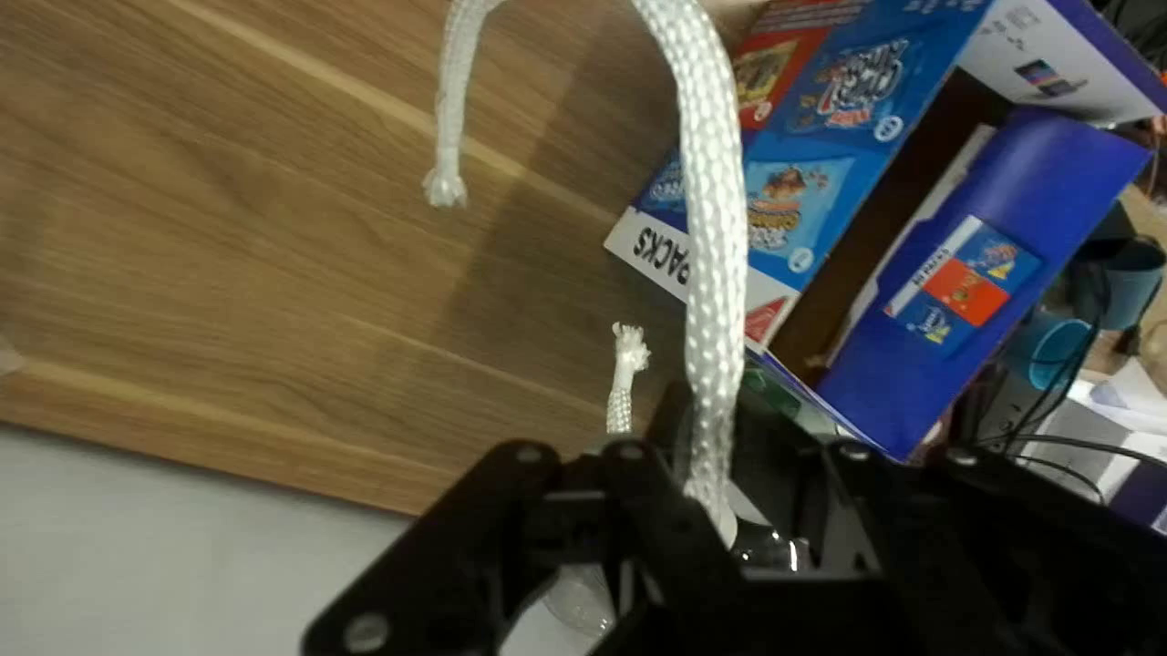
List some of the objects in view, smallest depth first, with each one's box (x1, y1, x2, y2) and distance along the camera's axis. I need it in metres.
1. blue snack box: [605, 0, 988, 353], 0.404 m
2. blue mug: [1004, 312, 1091, 391], 0.675 m
3. blue mug: [1069, 238, 1167, 331], 0.712 m
4. white paper: [1090, 358, 1167, 420], 0.754 m

